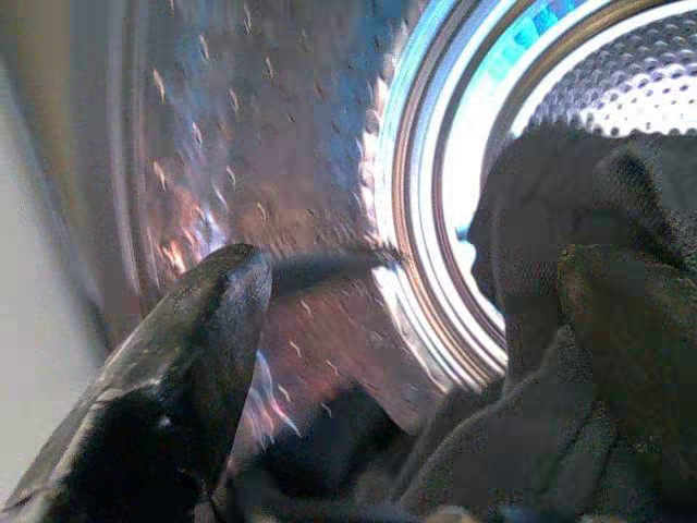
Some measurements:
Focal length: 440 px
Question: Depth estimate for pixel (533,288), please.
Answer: From the lens, pixel (533,288) is about 0.116 meters away.

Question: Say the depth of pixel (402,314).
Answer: Judging by eye, pixel (402,314) is 0.520 meters from the camera.

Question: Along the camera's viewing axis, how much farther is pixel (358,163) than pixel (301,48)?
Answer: The difference in camera distance, pixel (358,163) minus pixel (301,48), is 0.113 meters.

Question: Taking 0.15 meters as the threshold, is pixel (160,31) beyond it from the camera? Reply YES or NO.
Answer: YES

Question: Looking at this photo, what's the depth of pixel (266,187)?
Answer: The distance between the lens and pixel (266,187) is 0.426 meters.

